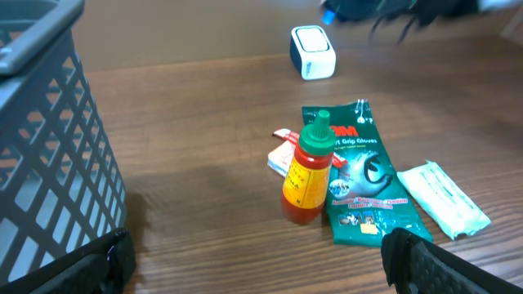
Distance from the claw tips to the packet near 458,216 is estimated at 39 centimetres.
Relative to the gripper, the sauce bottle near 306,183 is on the right.
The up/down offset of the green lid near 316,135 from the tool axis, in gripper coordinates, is 4 centimetres down.
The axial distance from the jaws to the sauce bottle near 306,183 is 20 centimetres.
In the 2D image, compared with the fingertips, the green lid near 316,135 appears higher.
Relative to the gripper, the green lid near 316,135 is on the right.
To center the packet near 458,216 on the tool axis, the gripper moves 27 centimetres to the right and 17 centimetres down.
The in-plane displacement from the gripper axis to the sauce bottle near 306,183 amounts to 5 centimetres to the right and 11 centimetres down.
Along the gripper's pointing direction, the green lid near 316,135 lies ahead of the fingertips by 19 centimetres.
